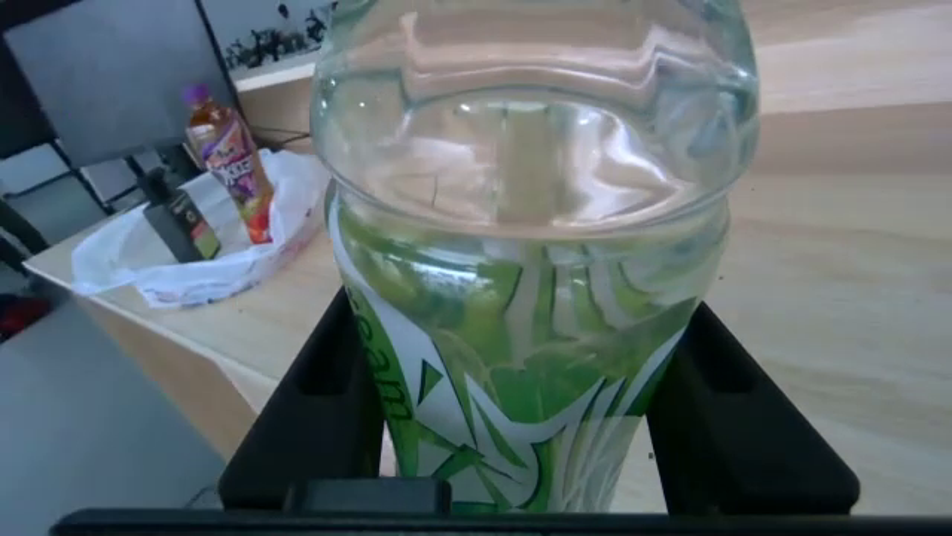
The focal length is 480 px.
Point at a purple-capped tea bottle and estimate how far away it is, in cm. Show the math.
Location: (229, 161)
Endpoints: (215, 176), (256, 149)
Size in the image = sqrt((256 - 215)^2 + (176 - 149)^2) = 49 px
Real size: about 5.8 cm
Depth = focal length * real size / size in the image = 480 * 5.8 / 49 = 56.8 cm
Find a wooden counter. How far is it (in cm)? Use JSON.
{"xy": [856, 283], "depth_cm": 29.3}
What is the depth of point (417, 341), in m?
0.08
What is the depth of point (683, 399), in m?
0.08
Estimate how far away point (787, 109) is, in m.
0.48
